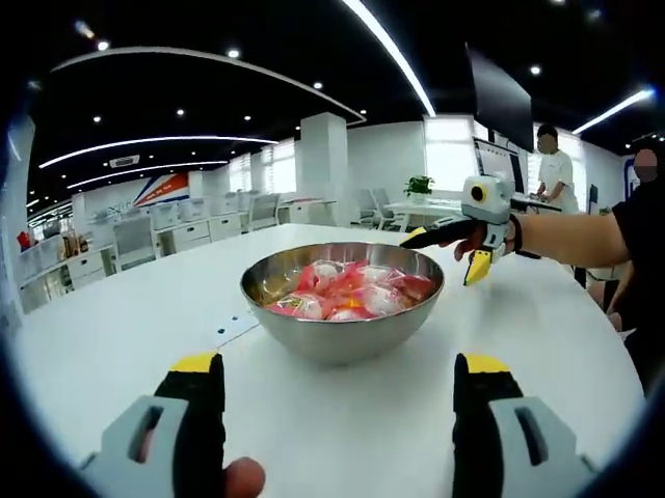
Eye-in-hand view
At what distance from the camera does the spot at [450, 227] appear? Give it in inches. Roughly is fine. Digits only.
12
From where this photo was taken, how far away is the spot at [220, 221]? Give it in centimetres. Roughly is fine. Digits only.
202
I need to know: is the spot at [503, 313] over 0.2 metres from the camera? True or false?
True.
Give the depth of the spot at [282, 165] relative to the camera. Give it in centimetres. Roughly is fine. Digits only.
545
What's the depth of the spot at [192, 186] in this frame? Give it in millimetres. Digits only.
5819
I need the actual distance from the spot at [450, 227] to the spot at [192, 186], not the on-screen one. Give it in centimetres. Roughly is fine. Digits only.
776
